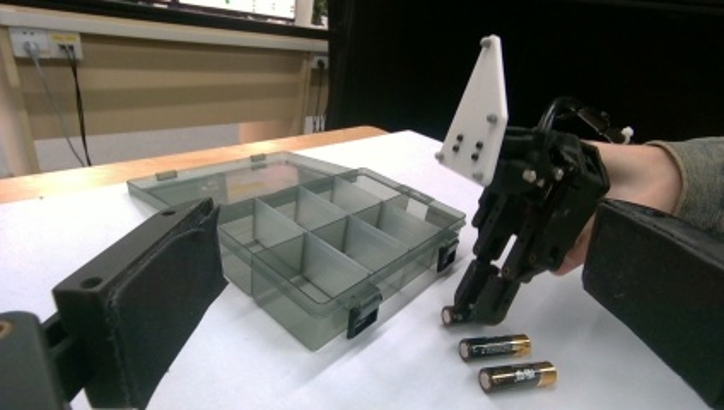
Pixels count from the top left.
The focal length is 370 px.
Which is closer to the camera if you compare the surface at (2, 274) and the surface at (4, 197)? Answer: surface at (2, 274)
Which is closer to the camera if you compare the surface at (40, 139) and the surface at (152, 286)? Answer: surface at (152, 286)
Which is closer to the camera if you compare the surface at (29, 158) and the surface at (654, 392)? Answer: surface at (654, 392)
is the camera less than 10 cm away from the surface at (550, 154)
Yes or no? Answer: no
